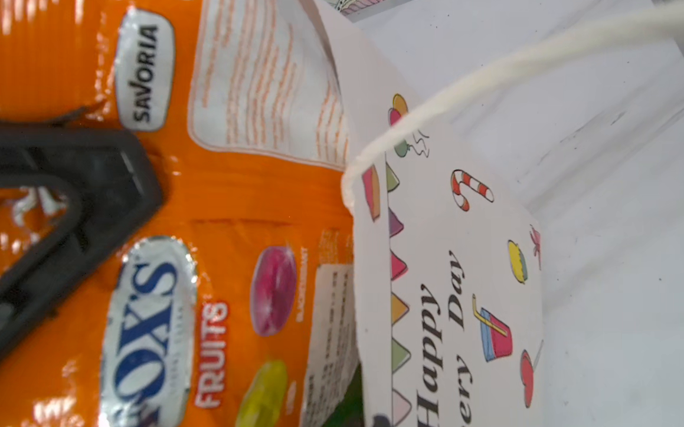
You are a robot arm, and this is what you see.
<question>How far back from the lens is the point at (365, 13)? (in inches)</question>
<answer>Roughly 20.9 in.</answer>
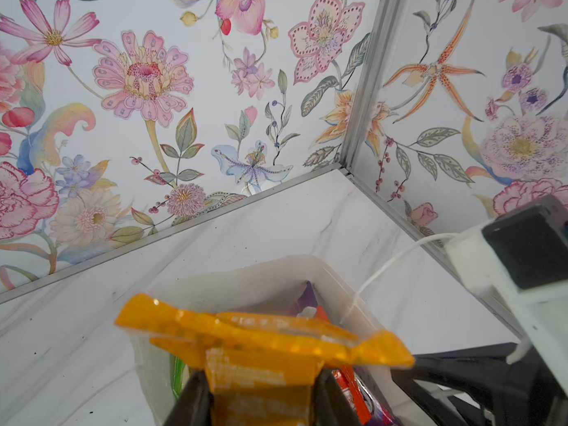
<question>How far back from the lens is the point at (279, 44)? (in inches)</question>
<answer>Roughly 20.5 in.</answer>
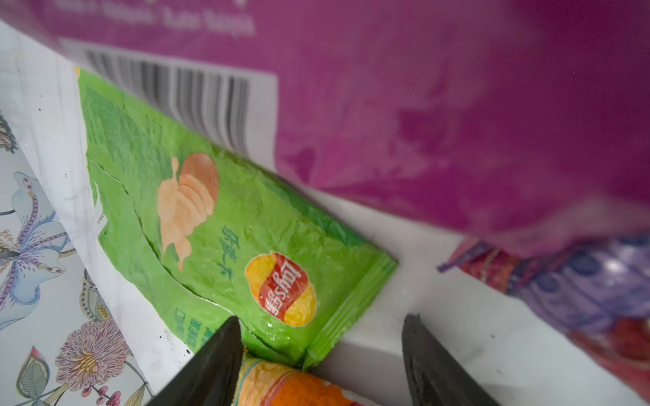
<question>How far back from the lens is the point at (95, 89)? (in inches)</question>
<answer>Roughly 5.4 in.</answer>
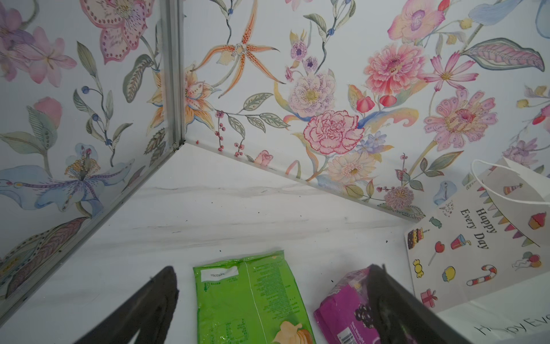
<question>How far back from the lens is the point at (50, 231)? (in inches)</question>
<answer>Roughly 12.7 in.</answer>
